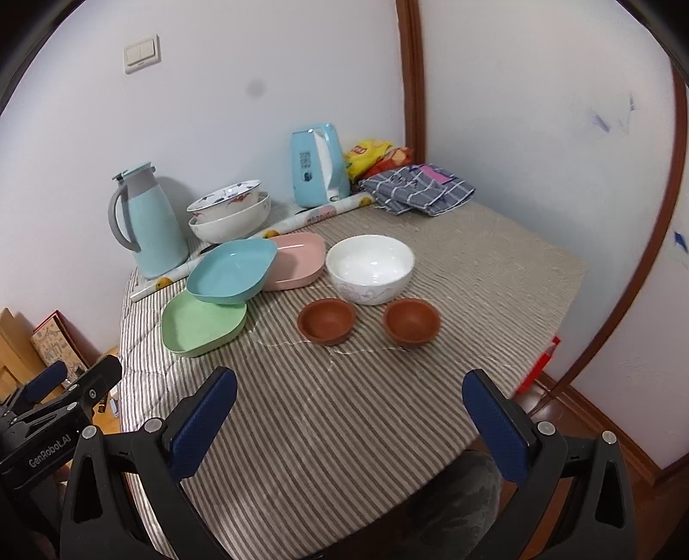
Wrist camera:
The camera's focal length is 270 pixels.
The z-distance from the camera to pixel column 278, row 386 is 28.8 cm.
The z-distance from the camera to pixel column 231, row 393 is 10.2 cm.
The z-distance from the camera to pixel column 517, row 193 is 62.1 cm.
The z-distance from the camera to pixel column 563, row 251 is 47.2 cm.
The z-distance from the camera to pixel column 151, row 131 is 38.9 cm.
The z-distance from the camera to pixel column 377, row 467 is 21.6 cm.
